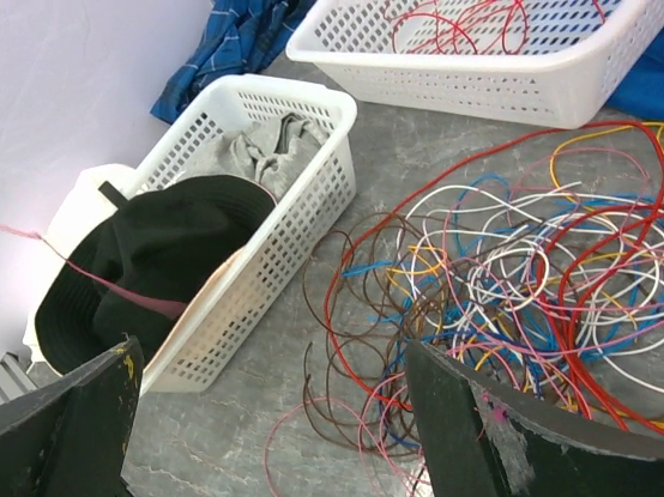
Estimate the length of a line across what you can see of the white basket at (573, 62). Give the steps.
True span ≈ 27.3 cm
Edges: (315, 64), (632, 64)
Span in the image = 632 - 315 = 317 px
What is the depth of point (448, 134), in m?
0.474
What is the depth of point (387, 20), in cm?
56.8
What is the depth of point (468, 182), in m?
0.434
